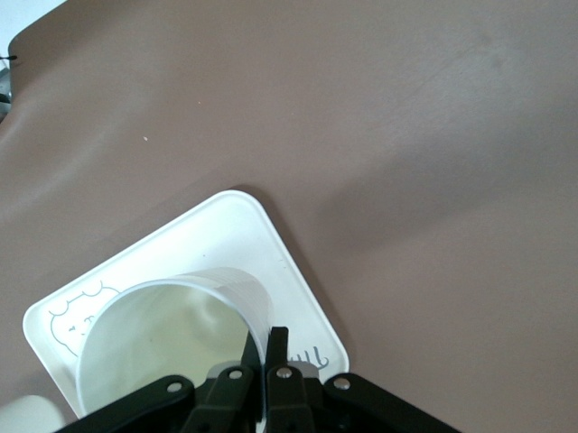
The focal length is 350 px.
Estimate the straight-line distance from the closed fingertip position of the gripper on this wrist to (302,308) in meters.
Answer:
0.18

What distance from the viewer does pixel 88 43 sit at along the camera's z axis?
33.0cm

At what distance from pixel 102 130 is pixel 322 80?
0.22m

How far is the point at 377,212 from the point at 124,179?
0.25 meters

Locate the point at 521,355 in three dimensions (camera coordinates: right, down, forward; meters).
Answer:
(0.211, 0.127, 0.317)

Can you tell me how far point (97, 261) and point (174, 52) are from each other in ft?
0.74

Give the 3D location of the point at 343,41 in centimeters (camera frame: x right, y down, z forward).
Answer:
(4.5, -15.1, 29.8)

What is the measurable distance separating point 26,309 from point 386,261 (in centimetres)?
39.8

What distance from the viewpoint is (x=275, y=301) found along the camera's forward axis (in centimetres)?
34.0

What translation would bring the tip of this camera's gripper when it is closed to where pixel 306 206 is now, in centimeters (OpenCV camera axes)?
(2.5, -7.1, 16.1)

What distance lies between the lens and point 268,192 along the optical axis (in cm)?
32.8

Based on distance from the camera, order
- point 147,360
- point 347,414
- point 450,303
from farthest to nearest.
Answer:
point 450,303
point 147,360
point 347,414

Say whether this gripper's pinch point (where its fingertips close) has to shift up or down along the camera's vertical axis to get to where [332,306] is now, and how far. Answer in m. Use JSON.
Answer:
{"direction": "down", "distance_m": 0.026}

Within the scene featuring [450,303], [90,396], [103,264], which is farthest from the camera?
[103,264]

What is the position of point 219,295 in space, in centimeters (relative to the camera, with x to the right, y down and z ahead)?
(-2.8, 3.1, 13.8)

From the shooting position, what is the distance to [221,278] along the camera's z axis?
10.56 inches

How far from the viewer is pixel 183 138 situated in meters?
0.33

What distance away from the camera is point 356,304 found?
1.092 feet

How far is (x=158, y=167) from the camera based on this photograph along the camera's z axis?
34.0cm

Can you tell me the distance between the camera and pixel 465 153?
0.977ft

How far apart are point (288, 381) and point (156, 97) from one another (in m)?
0.30

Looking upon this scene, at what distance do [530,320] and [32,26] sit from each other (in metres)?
0.54

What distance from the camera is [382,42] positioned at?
0.29m

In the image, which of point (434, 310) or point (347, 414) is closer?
point (347, 414)

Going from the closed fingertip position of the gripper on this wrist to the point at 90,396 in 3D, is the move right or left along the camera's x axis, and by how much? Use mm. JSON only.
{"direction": "left", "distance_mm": 69}

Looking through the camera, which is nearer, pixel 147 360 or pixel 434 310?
pixel 147 360

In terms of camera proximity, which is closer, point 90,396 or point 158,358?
point 90,396
